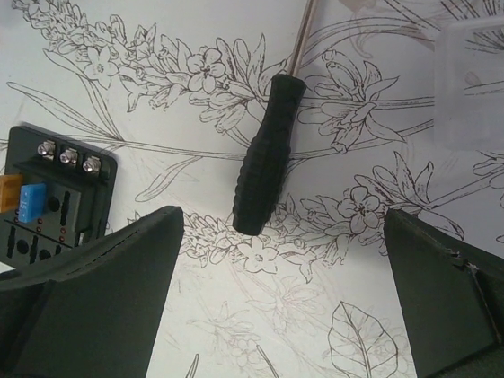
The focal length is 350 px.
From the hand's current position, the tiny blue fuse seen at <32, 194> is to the left.
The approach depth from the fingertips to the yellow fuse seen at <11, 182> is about 2.9 centimeters.
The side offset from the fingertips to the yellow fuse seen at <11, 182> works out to 13.7 centimeters to the left.
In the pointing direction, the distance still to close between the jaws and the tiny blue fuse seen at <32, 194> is 2.2 centimeters.
